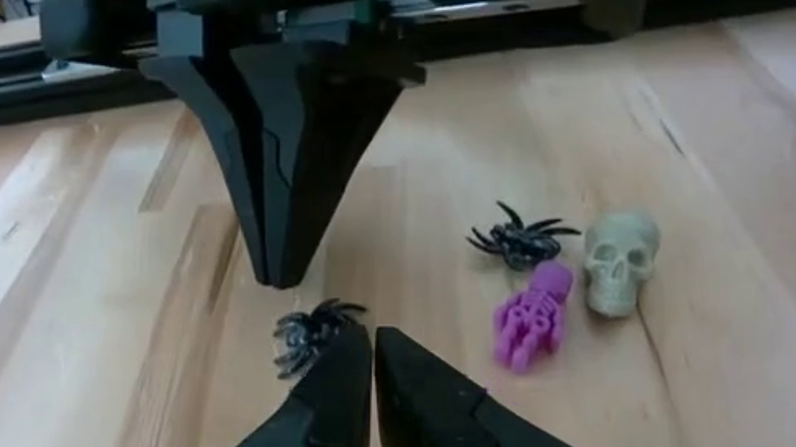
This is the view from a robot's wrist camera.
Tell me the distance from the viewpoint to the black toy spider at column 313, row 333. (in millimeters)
Close to 164 mm.

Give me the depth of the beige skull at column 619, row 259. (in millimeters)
Depth: 146 mm.

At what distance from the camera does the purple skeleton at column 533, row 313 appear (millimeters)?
Roughly 145 mm.

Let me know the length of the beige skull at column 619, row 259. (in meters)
Maybe 0.030 m.

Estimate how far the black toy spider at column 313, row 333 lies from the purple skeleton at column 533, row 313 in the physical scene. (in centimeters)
Estimated: 6.4 cm.

